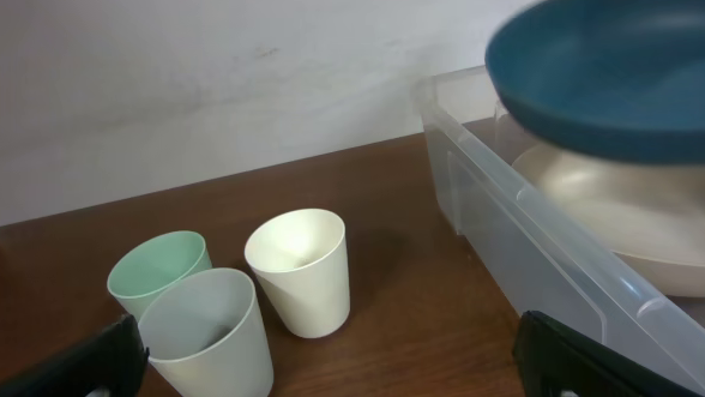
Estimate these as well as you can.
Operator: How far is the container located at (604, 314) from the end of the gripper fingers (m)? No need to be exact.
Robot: ~0.14 m.
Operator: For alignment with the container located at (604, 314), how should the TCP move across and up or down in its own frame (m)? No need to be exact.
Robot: 0.12 m to the right / 0.05 m down.
